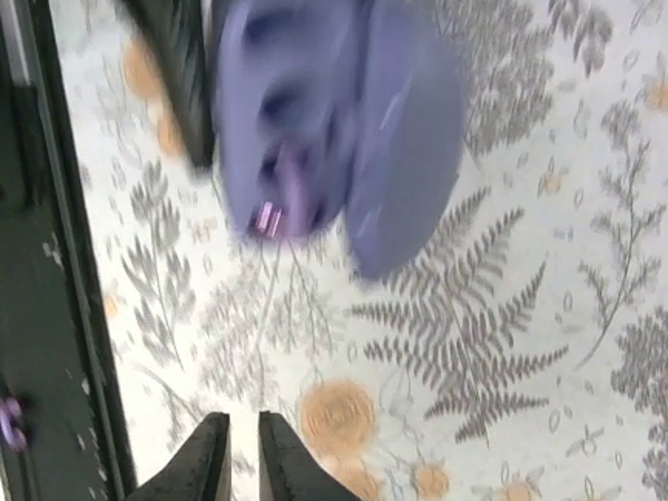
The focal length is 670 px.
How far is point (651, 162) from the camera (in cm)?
32.3
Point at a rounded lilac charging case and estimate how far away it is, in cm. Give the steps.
Location: (338, 70)
Edge pixels: (215, 124), (463, 124)
Apparent size = 463 - 215 = 248 px
Physical size ~ 4.7 cm
Depth = focal length * physical size / apparent size = 670 * 4.7 / 248 = 12.7 cm
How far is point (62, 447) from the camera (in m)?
0.37
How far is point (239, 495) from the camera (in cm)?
35.7
